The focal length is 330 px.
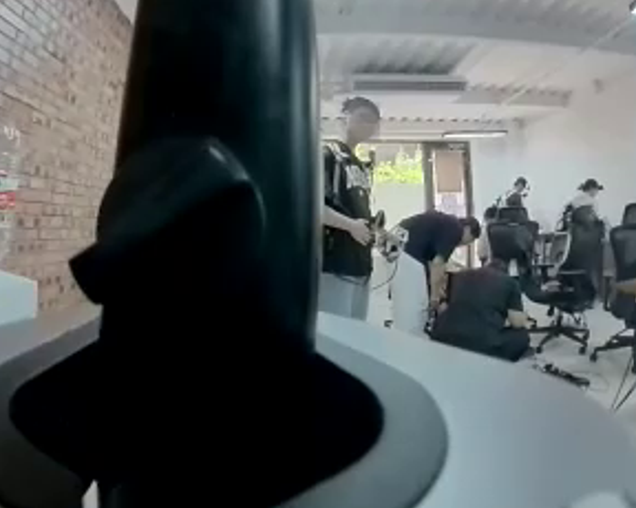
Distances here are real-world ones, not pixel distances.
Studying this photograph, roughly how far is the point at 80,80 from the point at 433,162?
4.034 meters

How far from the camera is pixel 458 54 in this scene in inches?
110.45

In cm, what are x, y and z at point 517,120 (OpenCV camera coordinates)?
(279.5, -157.5, 424.8)

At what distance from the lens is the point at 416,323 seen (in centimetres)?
239.1

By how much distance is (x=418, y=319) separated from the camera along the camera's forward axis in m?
2.386

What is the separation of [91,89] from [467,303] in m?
2.286

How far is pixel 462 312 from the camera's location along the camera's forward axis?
6.368ft

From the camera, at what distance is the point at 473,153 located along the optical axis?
4.279m

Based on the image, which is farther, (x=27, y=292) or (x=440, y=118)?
(x=440, y=118)

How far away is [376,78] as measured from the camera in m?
3.101

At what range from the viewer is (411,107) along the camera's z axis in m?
3.738

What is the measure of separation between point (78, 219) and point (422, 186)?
150.17 inches

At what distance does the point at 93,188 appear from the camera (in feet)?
4.585

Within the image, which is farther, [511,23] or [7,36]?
[511,23]

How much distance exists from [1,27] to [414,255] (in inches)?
100.86

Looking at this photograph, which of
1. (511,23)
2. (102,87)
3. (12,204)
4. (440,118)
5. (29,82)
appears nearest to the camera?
(12,204)

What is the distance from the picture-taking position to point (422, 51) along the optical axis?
108.48 inches

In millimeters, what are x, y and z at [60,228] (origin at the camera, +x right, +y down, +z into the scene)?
(-1093, -43, 1179)

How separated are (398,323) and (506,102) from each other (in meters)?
3.009

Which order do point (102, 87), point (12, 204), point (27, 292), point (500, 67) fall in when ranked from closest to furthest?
point (12, 204), point (27, 292), point (102, 87), point (500, 67)

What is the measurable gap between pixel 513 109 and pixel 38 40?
4894mm

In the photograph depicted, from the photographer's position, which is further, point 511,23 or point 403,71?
point 403,71

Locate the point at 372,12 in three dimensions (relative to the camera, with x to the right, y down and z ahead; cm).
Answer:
(53.5, -178.1, 218.7)
